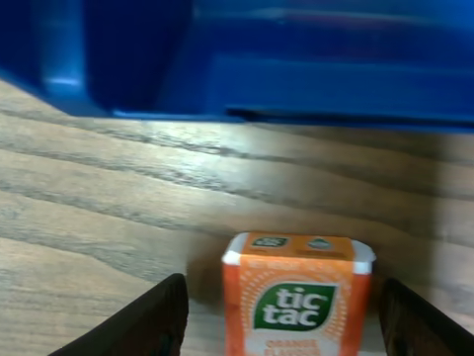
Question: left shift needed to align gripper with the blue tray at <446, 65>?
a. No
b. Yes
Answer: a

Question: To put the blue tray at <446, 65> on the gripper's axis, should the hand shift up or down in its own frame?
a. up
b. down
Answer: a

